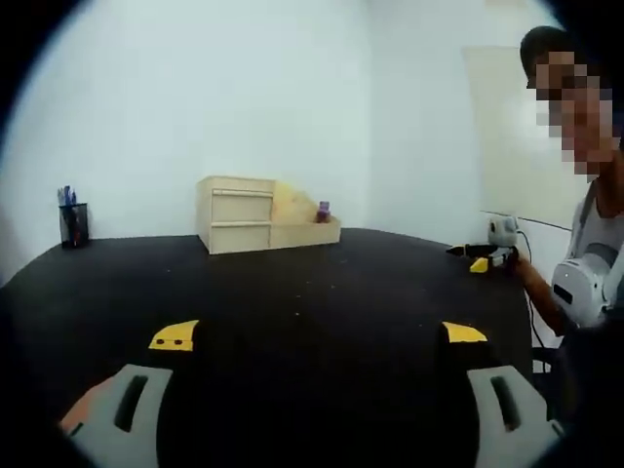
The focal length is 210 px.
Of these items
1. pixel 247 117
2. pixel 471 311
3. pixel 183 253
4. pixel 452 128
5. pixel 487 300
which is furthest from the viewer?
pixel 452 128

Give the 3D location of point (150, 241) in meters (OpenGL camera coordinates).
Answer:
(-0.399, -0.018, -0.380)

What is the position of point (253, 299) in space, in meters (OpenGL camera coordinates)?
(-0.068, -0.071, -0.208)

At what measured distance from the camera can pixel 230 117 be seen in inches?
19.62

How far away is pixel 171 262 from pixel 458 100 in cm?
105.2

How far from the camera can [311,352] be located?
5.31 inches

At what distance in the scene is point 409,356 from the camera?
0.128 meters

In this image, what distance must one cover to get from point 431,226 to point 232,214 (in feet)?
2.373

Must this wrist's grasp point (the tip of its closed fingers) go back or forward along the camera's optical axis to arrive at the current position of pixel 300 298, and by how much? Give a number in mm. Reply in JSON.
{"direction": "forward", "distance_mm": 99}

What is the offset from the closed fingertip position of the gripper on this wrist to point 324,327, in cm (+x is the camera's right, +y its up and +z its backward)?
(1.0, -3.3, -4.7)

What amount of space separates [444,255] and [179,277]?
59.3 centimetres

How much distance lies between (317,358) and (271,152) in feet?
2.005

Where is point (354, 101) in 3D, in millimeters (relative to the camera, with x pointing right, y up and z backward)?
(175, 606, -797)

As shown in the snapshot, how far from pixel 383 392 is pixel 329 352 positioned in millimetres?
53

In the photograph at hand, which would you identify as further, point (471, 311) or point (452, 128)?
point (452, 128)

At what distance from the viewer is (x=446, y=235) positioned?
696 millimetres

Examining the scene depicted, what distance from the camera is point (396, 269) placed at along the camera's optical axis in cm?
35.3

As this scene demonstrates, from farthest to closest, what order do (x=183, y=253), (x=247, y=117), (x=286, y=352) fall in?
(x=247, y=117) > (x=183, y=253) > (x=286, y=352)

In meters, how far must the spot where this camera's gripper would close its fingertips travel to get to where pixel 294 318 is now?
0.066

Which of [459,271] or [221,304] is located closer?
[221,304]

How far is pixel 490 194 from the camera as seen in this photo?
0.549 metres

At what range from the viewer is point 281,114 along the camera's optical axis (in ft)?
1.967

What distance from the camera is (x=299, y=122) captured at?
0.651 m

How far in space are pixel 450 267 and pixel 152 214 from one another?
733 mm

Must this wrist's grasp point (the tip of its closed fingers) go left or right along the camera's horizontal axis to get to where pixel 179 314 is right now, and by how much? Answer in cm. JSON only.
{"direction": "left", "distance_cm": 12.5}

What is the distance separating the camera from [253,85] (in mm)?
511

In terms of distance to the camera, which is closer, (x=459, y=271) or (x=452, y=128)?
(x=459, y=271)
